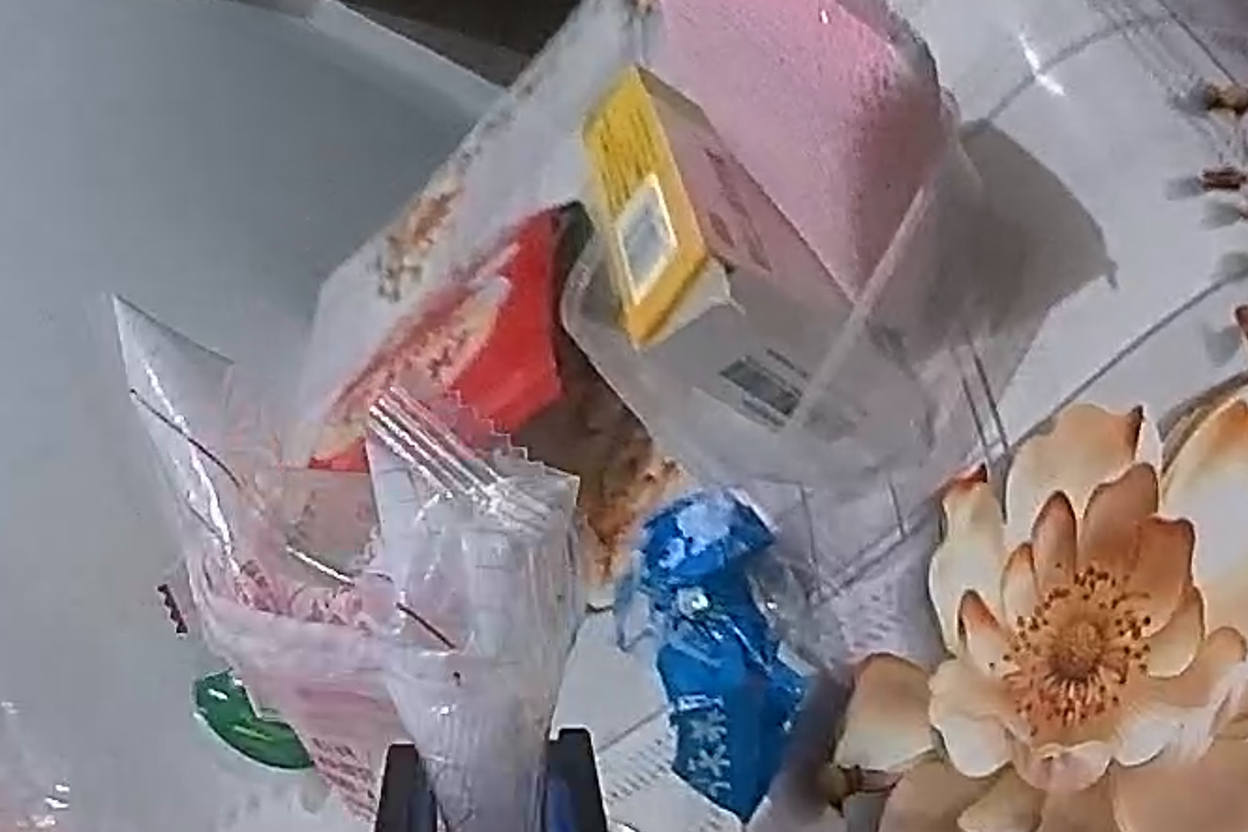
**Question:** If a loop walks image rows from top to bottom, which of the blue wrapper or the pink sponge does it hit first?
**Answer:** the pink sponge

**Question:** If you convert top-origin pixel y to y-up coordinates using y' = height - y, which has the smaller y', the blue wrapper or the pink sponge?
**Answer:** the blue wrapper

